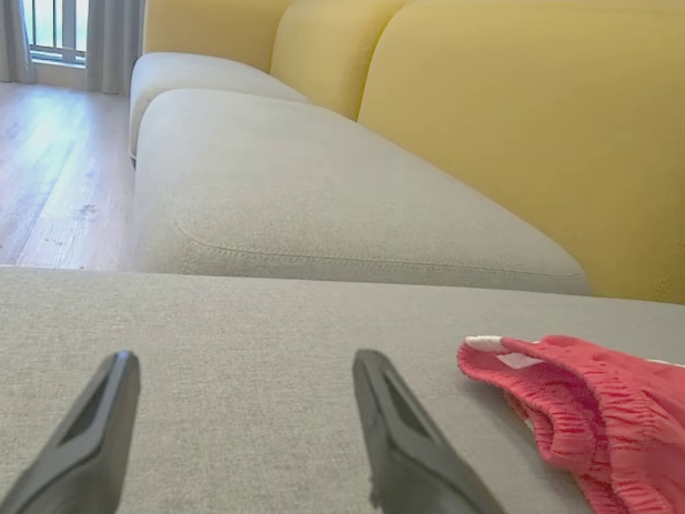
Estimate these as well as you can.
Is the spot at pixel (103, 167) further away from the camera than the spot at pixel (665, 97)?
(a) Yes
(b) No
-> a
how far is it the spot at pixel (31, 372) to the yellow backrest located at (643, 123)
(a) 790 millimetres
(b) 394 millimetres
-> a
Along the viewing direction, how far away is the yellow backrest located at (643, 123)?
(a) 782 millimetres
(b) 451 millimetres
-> a
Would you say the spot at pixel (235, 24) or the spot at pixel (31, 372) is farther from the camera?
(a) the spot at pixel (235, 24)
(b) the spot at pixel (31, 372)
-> a
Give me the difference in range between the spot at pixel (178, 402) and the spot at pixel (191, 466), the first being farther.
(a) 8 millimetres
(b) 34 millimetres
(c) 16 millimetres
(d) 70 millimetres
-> b
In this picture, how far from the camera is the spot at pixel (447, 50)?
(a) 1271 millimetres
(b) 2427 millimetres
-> a
